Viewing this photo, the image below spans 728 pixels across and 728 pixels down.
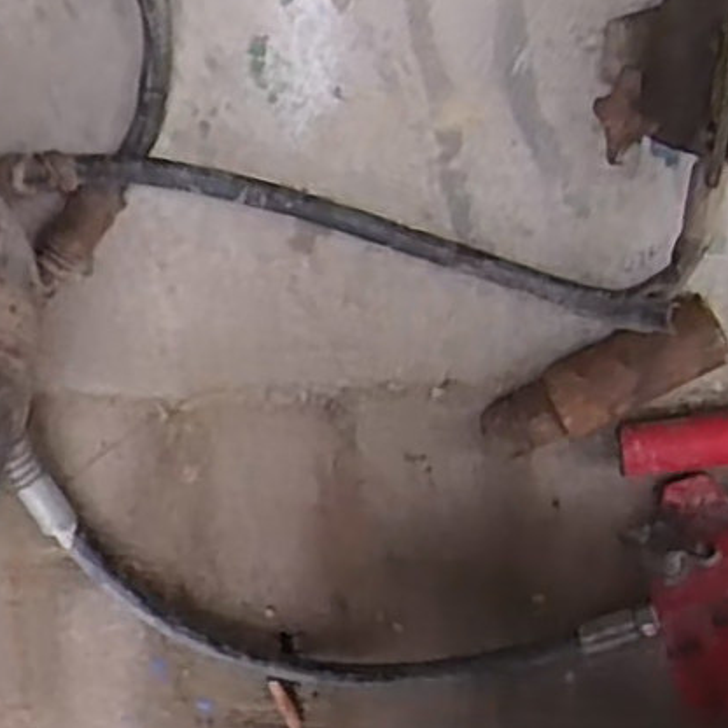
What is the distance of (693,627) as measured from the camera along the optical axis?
523 mm

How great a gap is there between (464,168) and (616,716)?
32.8cm

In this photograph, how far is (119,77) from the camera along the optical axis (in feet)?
1.909

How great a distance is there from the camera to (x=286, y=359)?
626 millimetres

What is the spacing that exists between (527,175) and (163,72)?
0.634 feet

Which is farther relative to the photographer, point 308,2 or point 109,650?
point 109,650

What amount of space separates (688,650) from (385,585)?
198 mm

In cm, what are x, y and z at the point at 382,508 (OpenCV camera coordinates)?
(1.1, 8.6, 63.3)

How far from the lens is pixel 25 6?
1.910 ft

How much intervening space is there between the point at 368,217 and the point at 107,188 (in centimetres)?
13.8

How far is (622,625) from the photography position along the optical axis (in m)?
0.580

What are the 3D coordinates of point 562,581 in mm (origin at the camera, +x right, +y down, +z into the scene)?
(117, 128, 614)

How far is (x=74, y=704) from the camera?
2.231ft

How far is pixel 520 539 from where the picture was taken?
61.9 centimetres

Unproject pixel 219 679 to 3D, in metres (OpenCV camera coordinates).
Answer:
(-0.089, 0.196, 0.665)

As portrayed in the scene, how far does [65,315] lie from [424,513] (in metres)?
0.236

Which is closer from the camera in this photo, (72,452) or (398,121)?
(398,121)

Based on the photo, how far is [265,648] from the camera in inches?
25.57

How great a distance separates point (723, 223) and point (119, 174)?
32.2 cm

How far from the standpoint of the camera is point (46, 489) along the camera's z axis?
0.642 metres

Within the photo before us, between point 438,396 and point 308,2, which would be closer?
point 308,2
